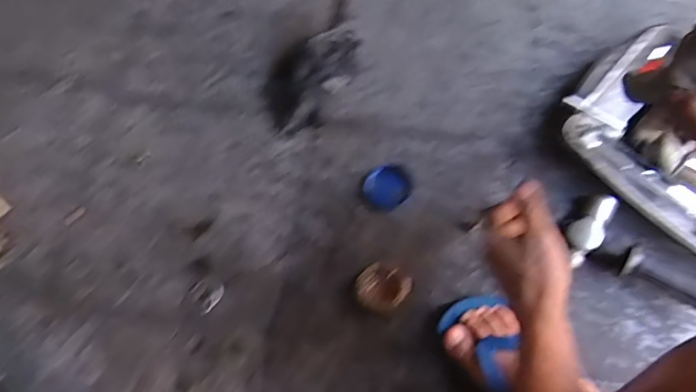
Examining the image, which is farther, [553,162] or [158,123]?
[158,123]

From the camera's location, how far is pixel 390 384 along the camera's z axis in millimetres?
610

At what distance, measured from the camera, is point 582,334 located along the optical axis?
1.974ft

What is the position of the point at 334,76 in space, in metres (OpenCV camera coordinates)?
(-0.018, -0.170, 0.706)

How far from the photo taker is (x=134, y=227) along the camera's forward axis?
0.703 metres

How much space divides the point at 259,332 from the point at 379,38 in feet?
1.436

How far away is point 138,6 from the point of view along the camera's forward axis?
80.0cm

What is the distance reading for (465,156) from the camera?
2.238 ft

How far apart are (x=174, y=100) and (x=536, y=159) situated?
0.525m

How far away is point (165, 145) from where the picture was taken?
730 mm

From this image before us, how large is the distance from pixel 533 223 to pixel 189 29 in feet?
1.989

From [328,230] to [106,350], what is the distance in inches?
12.31

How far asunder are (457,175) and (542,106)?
0.160m

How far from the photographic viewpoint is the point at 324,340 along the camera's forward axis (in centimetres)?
63.4

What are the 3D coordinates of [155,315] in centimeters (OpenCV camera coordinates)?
(-24.2, 15.1, 65.3)

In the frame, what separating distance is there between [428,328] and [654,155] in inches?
13.09

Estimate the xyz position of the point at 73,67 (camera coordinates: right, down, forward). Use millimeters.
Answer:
(-406, -192, 771)

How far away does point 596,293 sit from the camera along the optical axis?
0.612 m

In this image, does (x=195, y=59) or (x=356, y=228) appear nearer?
(x=356, y=228)

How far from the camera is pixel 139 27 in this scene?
0.792m

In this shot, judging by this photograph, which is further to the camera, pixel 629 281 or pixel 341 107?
pixel 341 107
